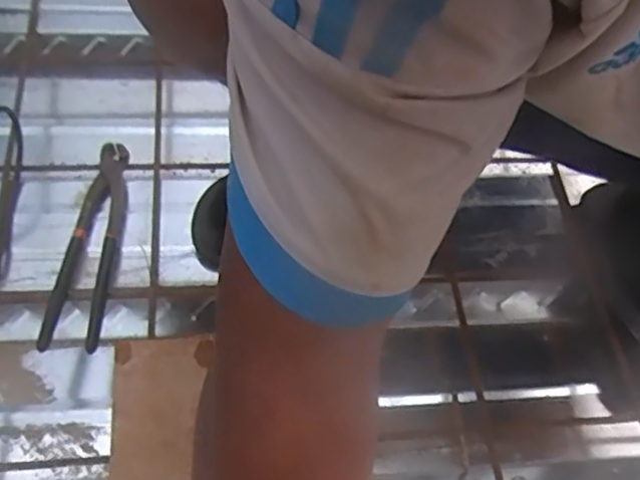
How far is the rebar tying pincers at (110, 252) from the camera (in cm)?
60.9
